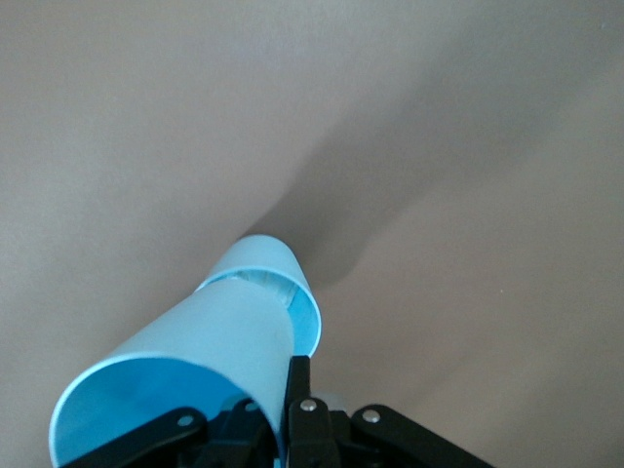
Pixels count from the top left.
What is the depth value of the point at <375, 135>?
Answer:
approximately 0.268 m
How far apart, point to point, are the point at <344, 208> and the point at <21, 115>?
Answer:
approximately 0.226 m
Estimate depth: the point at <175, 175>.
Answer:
approximately 0.266 m
